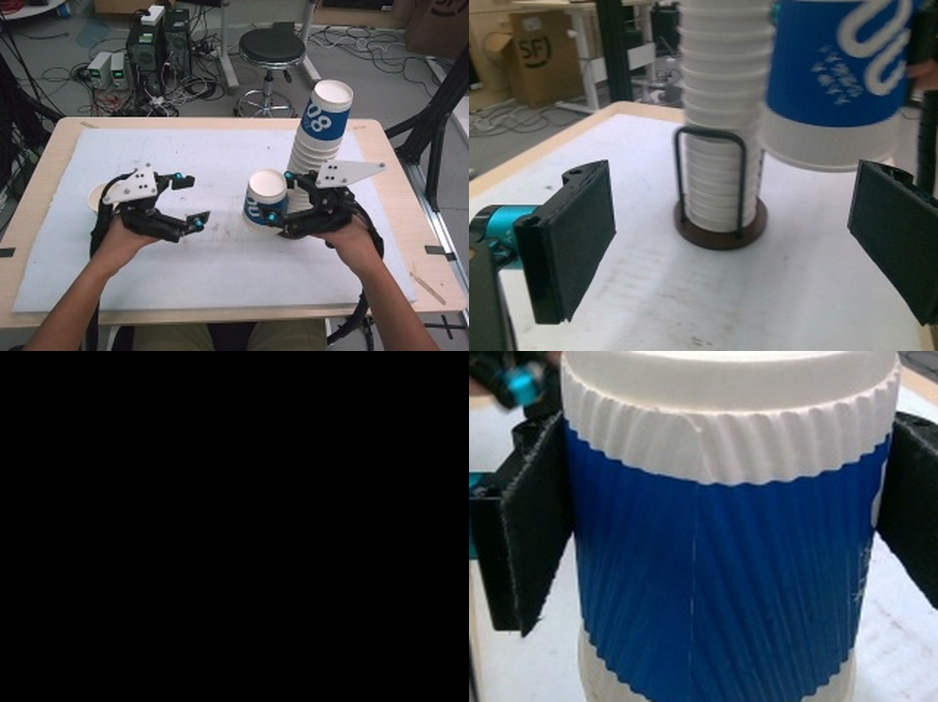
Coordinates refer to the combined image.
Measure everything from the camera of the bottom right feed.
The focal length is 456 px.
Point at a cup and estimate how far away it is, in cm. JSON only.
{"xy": [725, 508], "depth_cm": 7.0}
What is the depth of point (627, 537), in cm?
7.9
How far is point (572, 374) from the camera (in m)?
0.079
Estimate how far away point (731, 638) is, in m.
0.080
